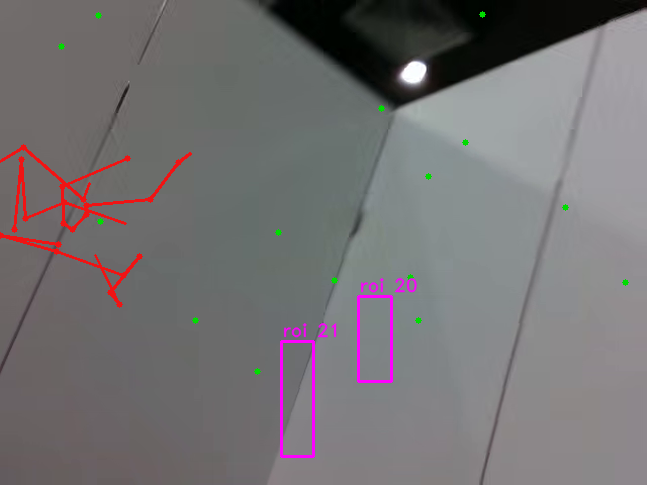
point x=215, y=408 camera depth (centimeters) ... 85.0
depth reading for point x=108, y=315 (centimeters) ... 78.3
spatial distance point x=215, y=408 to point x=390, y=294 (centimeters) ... 28.9
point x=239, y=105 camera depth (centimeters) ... 89.7
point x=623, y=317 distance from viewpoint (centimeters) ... 53.3
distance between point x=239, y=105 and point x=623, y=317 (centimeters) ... 59.4
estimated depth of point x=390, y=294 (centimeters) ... 85.0
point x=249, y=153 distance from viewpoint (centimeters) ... 90.1
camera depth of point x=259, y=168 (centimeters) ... 91.0
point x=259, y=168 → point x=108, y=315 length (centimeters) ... 29.8
